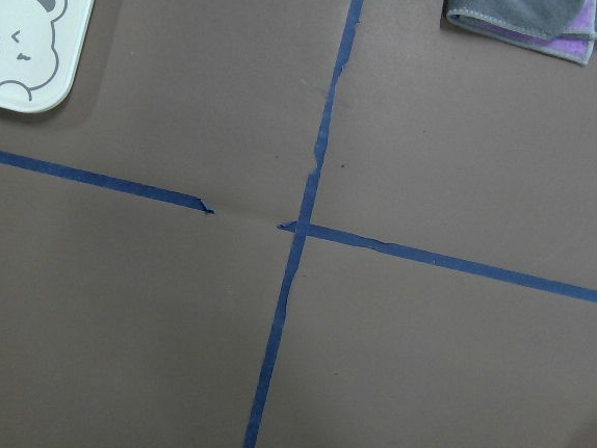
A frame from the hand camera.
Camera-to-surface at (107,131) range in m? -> 0.389 m
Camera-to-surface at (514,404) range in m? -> 0.401 m
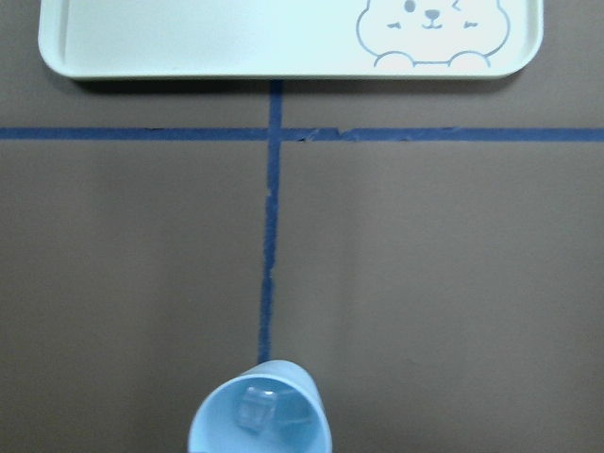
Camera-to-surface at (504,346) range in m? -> 0.309 m
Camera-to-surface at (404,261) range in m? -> 0.319 m
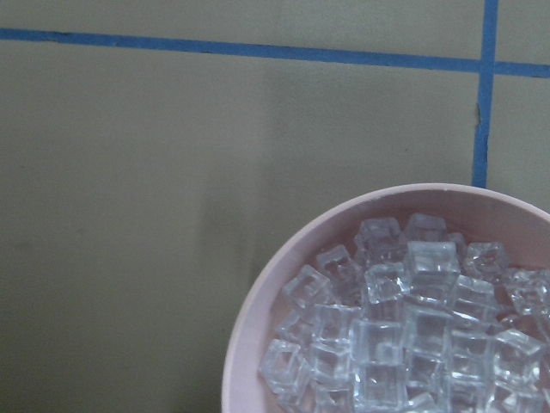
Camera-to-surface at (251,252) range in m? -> 0.295 m
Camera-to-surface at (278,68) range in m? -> 0.309 m
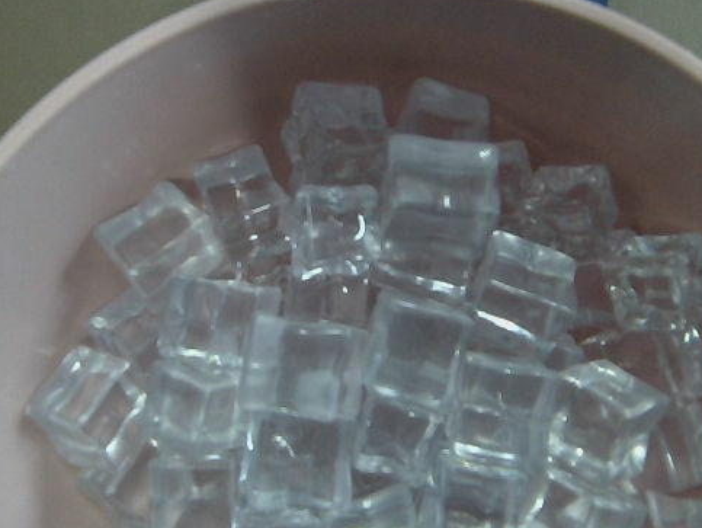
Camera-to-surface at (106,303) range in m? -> 0.174 m
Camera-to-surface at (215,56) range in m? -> 0.133 m
